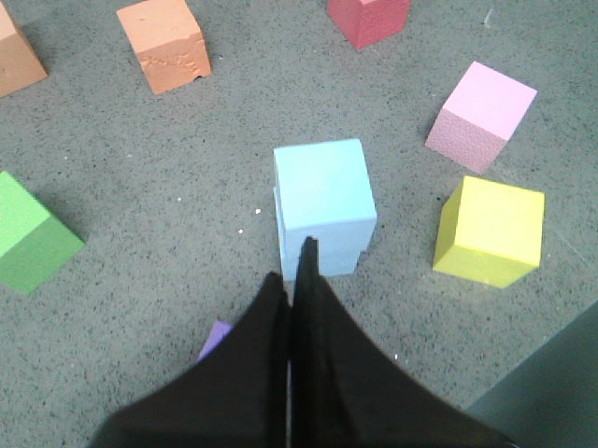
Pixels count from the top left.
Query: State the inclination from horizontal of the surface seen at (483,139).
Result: 89 degrees.
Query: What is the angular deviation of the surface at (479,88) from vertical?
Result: 89 degrees.
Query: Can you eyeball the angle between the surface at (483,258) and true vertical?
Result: 1 degree.
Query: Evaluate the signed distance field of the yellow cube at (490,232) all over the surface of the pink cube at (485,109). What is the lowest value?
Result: 41 mm.
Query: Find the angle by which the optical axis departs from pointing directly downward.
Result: 23 degrees.
